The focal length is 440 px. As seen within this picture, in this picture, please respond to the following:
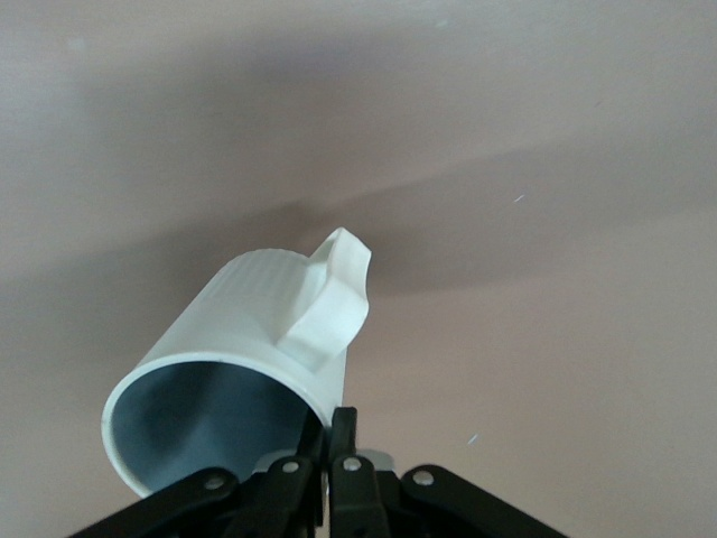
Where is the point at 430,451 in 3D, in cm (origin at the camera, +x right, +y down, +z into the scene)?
(6.2, 16.1, 38.6)

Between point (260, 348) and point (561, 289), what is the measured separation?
0.233 m

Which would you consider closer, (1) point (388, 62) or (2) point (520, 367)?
(1) point (388, 62)

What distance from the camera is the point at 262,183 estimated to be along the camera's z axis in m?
0.263

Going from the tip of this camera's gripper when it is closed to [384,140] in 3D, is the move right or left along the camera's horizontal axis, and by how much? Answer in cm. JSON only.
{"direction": "right", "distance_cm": 2.4}

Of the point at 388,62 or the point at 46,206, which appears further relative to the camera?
the point at 46,206

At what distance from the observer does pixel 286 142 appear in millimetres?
251

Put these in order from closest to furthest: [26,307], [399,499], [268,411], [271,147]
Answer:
1. [399,499]
2. [268,411]
3. [271,147]
4. [26,307]

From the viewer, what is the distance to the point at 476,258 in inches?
11.27

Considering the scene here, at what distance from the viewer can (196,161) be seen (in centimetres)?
25.8

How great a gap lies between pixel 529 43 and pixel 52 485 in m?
0.549

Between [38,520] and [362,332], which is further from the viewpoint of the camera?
[38,520]

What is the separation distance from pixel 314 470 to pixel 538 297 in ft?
0.752

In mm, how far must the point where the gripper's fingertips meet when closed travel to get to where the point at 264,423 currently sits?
50

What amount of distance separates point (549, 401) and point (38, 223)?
396 millimetres

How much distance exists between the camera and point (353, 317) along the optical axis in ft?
0.495

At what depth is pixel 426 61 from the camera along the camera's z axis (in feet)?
0.746

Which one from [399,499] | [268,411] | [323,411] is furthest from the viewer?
[268,411]

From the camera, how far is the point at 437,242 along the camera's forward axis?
28.1 centimetres

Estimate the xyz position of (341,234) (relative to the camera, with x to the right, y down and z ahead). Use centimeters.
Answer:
(-0.9, -1.6, 19.3)

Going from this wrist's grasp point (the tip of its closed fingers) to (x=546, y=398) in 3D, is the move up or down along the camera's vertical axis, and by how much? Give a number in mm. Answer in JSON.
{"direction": "down", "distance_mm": 44}

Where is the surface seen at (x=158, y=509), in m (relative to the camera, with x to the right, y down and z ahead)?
(-0.046, 0.055, 0.098)

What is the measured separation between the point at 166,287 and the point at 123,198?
67mm

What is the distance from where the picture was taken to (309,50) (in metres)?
0.226

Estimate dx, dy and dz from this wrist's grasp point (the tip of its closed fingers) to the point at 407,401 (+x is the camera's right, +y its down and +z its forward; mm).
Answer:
(48, 47, 191)

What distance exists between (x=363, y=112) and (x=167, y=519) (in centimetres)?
21.0

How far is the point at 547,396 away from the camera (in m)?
0.348
